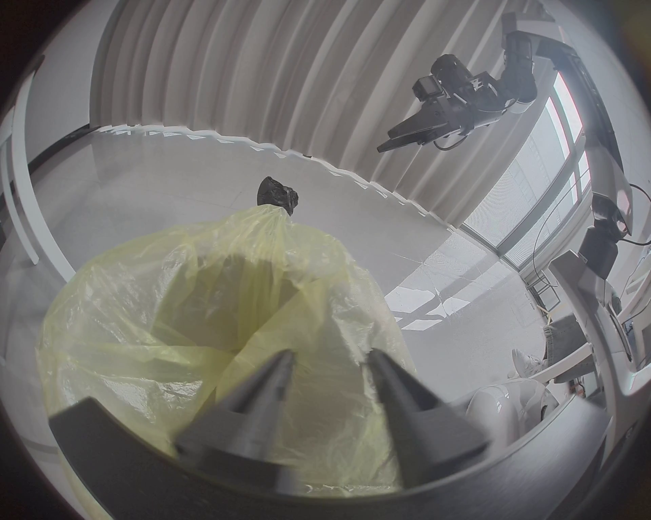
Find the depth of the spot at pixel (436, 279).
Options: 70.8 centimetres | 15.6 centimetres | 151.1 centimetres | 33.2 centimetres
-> 70.8 centimetres
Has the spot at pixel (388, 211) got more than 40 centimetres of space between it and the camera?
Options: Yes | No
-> Yes
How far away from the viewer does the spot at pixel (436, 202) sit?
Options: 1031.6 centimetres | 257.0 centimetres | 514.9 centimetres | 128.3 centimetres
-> 128.3 centimetres
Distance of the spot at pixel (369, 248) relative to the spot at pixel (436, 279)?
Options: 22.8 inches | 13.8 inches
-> 13.8 inches
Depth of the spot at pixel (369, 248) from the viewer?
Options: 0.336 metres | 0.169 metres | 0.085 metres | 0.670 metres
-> 0.670 metres
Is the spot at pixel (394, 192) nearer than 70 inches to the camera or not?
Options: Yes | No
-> Yes
